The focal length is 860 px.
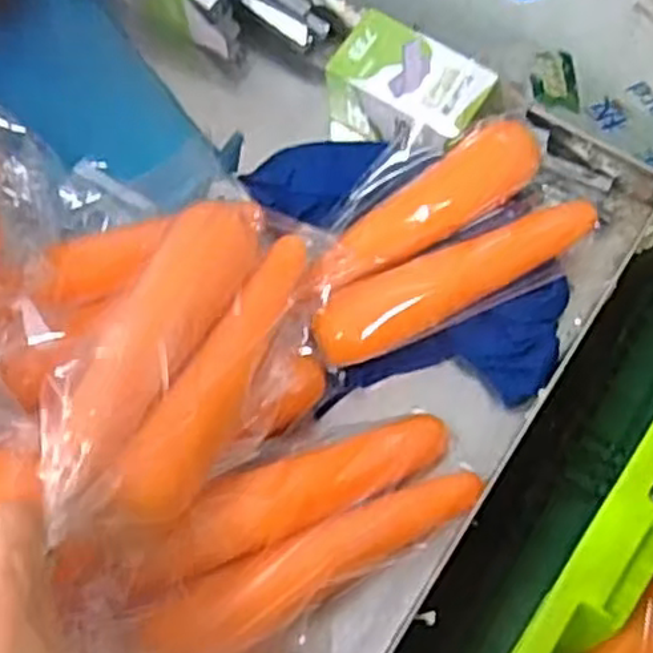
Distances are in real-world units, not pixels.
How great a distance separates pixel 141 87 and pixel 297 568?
0.369 meters

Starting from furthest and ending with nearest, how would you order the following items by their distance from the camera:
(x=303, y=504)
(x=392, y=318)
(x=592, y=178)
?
(x=592, y=178)
(x=392, y=318)
(x=303, y=504)

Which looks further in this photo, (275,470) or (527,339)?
(527,339)

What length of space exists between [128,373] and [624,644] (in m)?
0.399

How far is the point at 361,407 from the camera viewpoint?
571 mm

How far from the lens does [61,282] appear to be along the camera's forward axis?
1.673ft

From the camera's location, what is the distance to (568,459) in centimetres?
69.1

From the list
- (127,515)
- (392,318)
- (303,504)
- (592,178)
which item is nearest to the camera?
(127,515)

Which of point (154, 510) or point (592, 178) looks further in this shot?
point (592, 178)

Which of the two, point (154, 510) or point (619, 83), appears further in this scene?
point (619, 83)

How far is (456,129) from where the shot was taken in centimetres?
56.3

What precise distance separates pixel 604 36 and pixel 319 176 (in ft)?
0.712

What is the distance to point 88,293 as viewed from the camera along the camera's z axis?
1.677 ft

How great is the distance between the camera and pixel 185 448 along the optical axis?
0.440 m

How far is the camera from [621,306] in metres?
0.703

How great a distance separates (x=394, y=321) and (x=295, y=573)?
6.62 inches

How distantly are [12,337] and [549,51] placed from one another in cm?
42.3

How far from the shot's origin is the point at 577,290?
0.585m

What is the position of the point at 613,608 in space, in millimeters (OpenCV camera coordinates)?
(172, 169, 502)

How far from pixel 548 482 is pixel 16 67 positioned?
1.677ft

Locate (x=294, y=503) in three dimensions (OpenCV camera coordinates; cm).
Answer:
(-1.8, 9.8, 47.4)

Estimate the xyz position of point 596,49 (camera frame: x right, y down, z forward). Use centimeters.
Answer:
(19.0, -19.4, 60.2)

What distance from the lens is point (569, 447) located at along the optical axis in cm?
69.5
